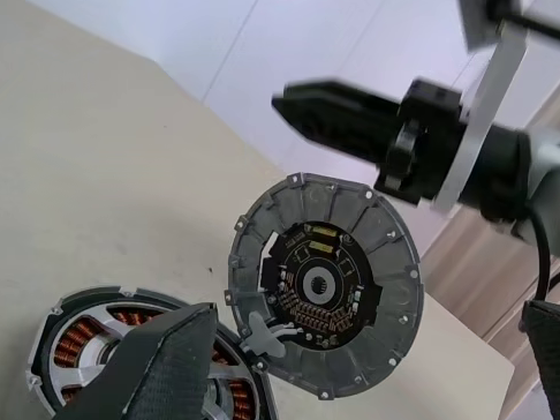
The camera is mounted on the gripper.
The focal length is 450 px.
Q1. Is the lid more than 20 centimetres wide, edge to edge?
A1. no

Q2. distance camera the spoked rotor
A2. About 16.9 centimetres.

